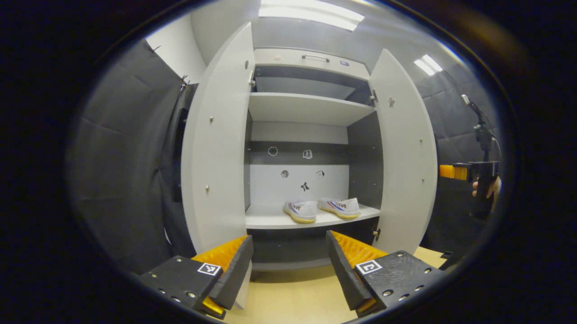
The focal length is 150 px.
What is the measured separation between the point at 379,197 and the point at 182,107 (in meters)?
1.416

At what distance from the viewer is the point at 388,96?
15.34 inches

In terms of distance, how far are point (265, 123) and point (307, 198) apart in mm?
497

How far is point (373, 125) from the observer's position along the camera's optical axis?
52.9 centimetres

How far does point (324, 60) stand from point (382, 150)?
0.513m

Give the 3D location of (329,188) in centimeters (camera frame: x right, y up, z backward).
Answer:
(22.4, -15.4, -76.1)

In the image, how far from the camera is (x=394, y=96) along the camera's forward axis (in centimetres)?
35.8

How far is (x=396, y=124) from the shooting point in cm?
37.9

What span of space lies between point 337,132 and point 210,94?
74.0 centimetres

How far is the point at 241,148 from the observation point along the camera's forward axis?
368 millimetres

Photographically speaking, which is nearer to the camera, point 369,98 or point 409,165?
point 409,165

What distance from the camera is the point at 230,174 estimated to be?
27.2 cm

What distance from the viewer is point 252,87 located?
1.486 feet

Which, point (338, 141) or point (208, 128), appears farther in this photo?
point (338, 141)

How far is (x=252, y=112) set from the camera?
60.3 cm

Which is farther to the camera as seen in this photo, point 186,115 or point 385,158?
point 186,115

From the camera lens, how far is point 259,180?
70.7cm

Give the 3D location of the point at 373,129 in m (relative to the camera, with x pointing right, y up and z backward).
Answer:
(0.369, 0.167, -0.529)

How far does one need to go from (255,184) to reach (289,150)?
25.9 centimetres

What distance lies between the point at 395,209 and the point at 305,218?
1.076 feet

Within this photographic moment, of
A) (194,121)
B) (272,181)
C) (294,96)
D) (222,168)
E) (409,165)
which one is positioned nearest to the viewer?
(194,121)

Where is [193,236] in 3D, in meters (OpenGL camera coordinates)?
(-0.109, -0.096, -0.119)

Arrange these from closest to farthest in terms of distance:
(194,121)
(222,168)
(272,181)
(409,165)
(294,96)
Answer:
(194,121)
(222,168)
(409,165)
(294,96)
(272,181)
